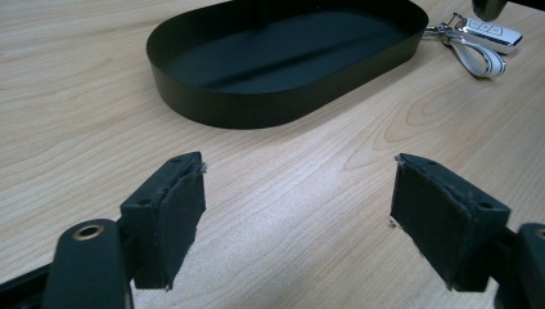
lens-to-pixel <413, 63> distance (inches): 11.1
nearer of pixel <259, 89> and pixel <287, 149>: pixel <287, 149>
range to pixel <312, 84> (inches): 7.7
depth to pixel <303, 137> (inches): 7.8
pixel <28, 81> z-depth (inches): 8.9
